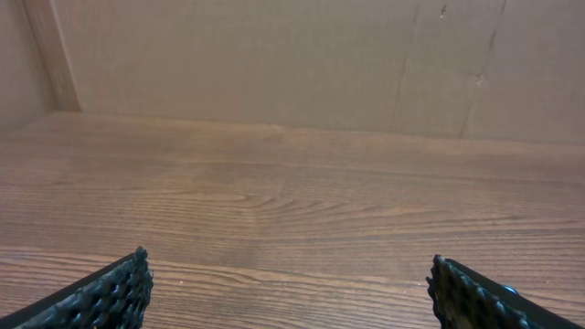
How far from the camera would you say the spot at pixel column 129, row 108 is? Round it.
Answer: 63 cm
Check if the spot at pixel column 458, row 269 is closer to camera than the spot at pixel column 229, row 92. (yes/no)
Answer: yes
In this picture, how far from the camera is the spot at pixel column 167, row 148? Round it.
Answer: 51 cm
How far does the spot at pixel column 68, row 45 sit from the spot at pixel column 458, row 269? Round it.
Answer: 75 cm
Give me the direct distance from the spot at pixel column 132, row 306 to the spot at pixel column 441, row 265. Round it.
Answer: 9 cm
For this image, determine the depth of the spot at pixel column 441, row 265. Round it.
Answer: 9 cm
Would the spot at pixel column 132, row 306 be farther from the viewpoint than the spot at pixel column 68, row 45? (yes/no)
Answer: no
